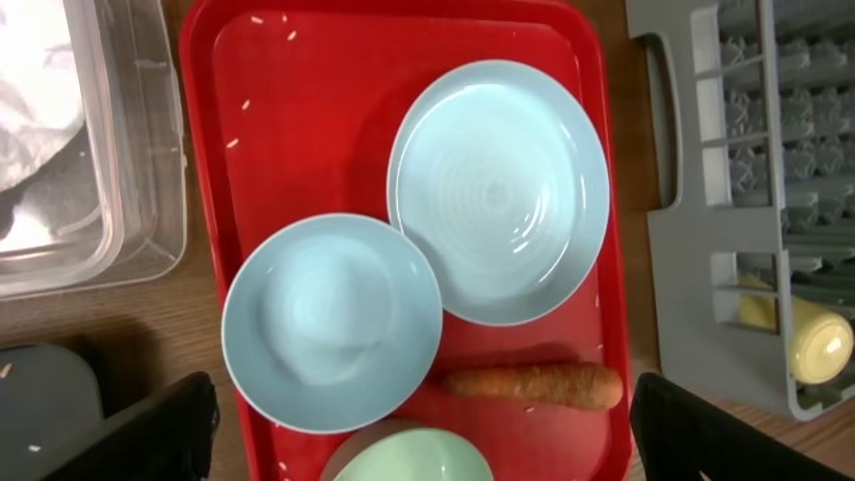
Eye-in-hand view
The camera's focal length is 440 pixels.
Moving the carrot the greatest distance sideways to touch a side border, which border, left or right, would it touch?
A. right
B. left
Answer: B
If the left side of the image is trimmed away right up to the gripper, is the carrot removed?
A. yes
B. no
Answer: B
